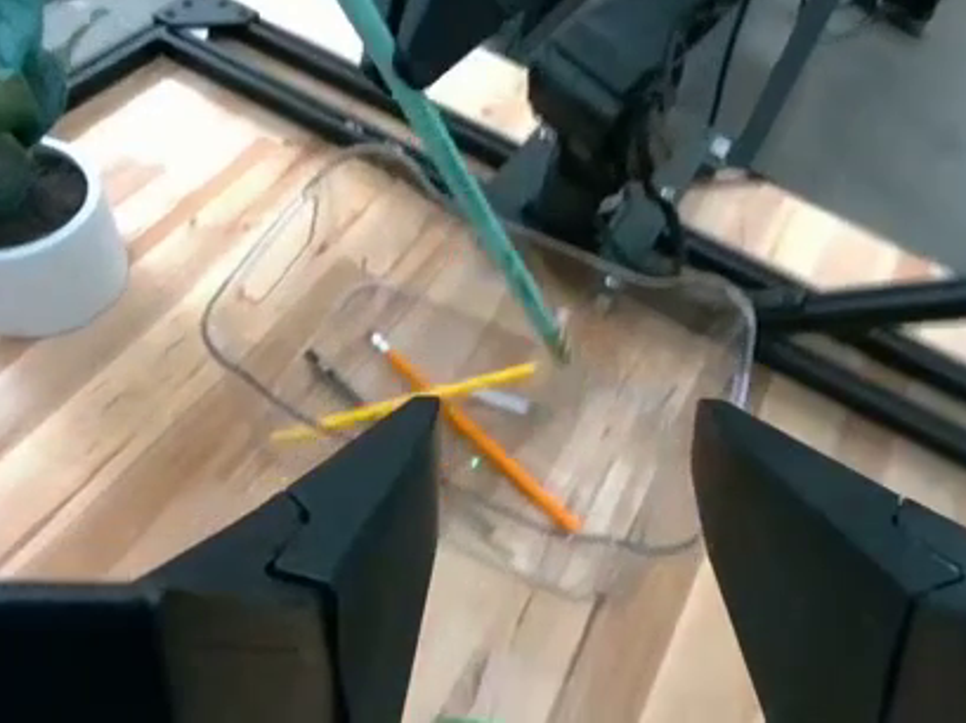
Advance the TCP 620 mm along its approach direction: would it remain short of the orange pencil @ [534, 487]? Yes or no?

No.

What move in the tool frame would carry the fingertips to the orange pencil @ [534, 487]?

3 mm right / 196 mm down / 284 mm forward.

